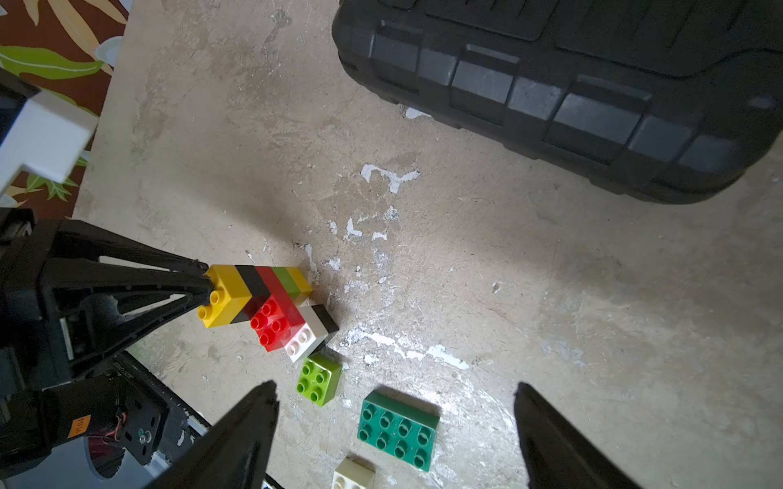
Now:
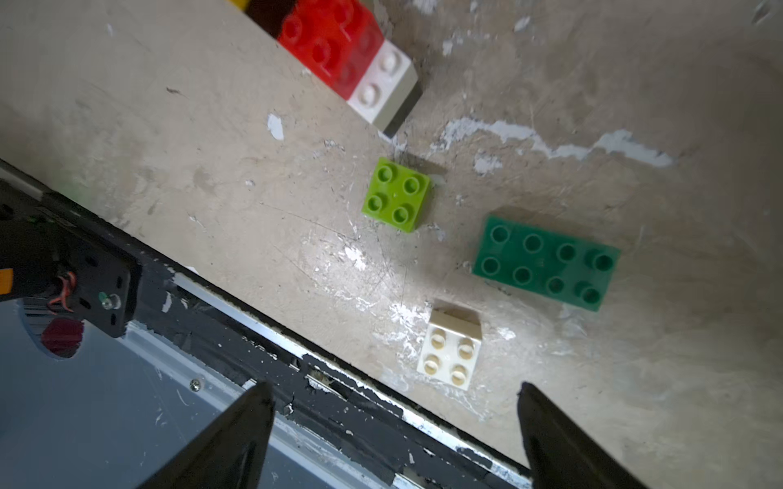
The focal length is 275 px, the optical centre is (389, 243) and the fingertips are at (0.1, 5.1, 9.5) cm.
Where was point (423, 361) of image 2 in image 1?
out of view
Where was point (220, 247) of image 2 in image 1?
[218, 399]
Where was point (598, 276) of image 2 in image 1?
[423, 447]
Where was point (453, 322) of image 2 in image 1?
[354, 470]
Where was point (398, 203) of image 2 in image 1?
[313, 388]
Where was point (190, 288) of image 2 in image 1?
[197, 428]
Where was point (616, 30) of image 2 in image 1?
[428, 288]
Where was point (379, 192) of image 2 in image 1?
[304, 379]
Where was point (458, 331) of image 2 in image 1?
[353, 480]
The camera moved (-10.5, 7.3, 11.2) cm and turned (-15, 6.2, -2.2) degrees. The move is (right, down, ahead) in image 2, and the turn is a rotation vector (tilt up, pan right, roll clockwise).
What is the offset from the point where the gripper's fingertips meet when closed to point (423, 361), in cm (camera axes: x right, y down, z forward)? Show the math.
In image 1: out of view, so can't triangulate
Depth ≈ 16.2 cm
Right of the camera ≈ 2.0 cm
Down from the camera ≈ 6.5 cm
Offset = (right, down, depth) − fingertips = (2.0, 6.5, 16.2) − (0.1, 5.1, 9.5) = (1.9, 1.4, 6.7) cm
Is that point where the fingertips would close? no
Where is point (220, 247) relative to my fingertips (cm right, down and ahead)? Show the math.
In image 1: (218, 399)
Lens distortion: small, but non-square pixels can throw off triangulation
Depth ≈ 21.6 cm
Right of the camera = (x − centre x) × depth ÷ focal length = (220 − 389) × 21.6 ÷ 275 = -13.3 cm
Down from the camera = (y − centre y) × depth ÷ focal length = (247 − 243) × 21.6 ÷ 275 = 0.3 cm
Offset = (right, down, depth) − fingertips = (-13.3, 0.3, 21.6) − (0.1, 5.1, 9.5) = (-13.4, -4.8, 12.1) cm
Is that point where the fingertips would close? no
